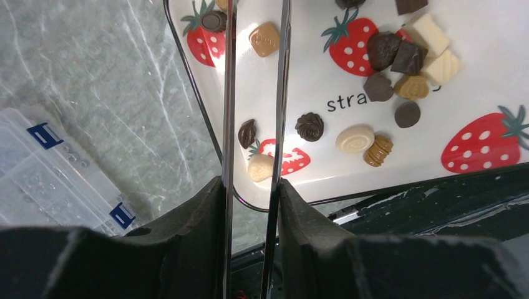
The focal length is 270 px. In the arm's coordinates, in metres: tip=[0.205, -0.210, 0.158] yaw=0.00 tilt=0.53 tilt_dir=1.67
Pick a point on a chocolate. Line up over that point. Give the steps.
Chocolate: pixel (309, 126)
Spot straight below the gripper: (267, 120)
Gap right in the image ≈ 0.043 m
Gap up in the image ≈ 0.000 m
Image right, in the arm's axes = (cos(yaw), sin(yaw)) = (cos(0.00), sin(0.00)) = (1.000, 0.000)
Image up, in the arm's axes = (-sin(yaw), cos(yaw)) = (0.000, 1.000)
Move = gap right * image right + gap up * image up = 0.043 * (1.000, 0.000) + 0.000 * (0.000, 1.000) = (0.043, 0.000) m
New position = tip + move = (0.205, -0.210) + (0.043, 0.000) = (0.248, -0.210) m
Length of the move = sqrt(0.043^2 + 0.000^2) = 0.043 m
Lined up to begin with (within 0.02 m)? 0.043 >= 0.02, so no
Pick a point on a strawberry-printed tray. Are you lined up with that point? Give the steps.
Strawberry-printed tray: pixel (465, 139)
Spot straight below the gripper: (267, 120)
Gap right in the image ≈ 0.203 m
Gap up in the image ≈ -0.014 m
Image right, in the arm's axes = (cos(yaw), sin(yaw)) = (cos(0.00), sin(0.00)) = (1.000, 0.000)
Image up, in the arm's axes = (-sin(yaw), cos(yaw)) = (0.000, 1.000)
Move = gap right * image right + gap up * image up = 0.203 * (1.000, 0.000) + (-0.014) * (0.000, 1.000) = (0.203, -0.014) m
New position = tip + move = (0.205, -0.210) + (0.203, -0.014) = (0.408, -0.224) m
Length of the move = sqrt(0.203^2 + (-0.014)^2) = 0.203 m
Lined up (within 0.02 m)? 0.203 >= 0.02, so no
